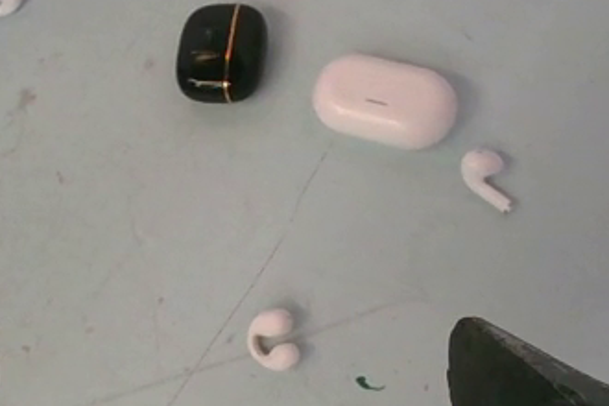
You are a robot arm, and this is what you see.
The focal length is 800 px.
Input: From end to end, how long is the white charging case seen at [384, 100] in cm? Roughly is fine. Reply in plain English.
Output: I'd say 7 cm.
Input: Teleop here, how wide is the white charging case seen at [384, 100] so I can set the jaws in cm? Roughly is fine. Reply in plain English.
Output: About 4 cm.
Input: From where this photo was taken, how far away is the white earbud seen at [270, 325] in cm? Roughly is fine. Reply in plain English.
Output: It's 35 cm away.
